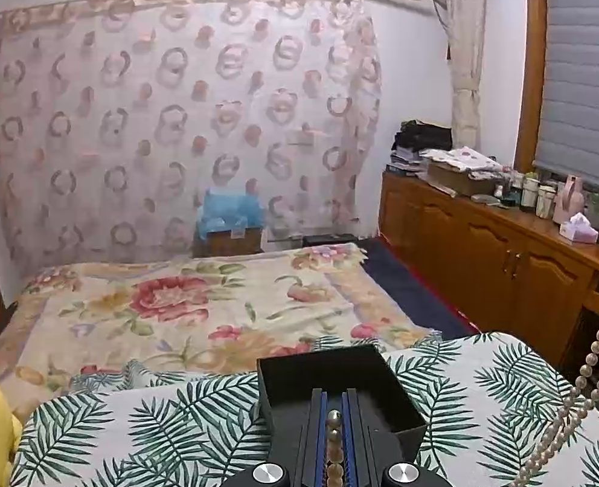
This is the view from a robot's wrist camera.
Which one is deeper in the image, the leaf-print cloth located at (142, 440) or the wooden cabinet located at (505, 258)?
Answer: The wooden cabinet
From where this photo was taken, how far away is the floral bed located at (191, 308)?
Answer: 1.11 m
Who's farther from the camera here, the surface at (121, 453) or the surface at (457, 32)?
Answer: The surface at (457, 32)
From the camera's viewpoint, is the surface at (563, 223) closer in than the surface at (180, 188)? Yes or no?
Answer: Yes
Camera-to-surface at (360, 168) range?
Answer: 2.29 m
Please report the distance between the lens and the surface at (495, 124).
Answer: 1.92 m
how far away is the floral bed located at (191, 308) from the wooden cabinet located at (505, 258)
Answer: 1.29 m
In this image, is the surface at (59, 356) over 0.4 m away from the camera? Yes or no?
Answer: Yes
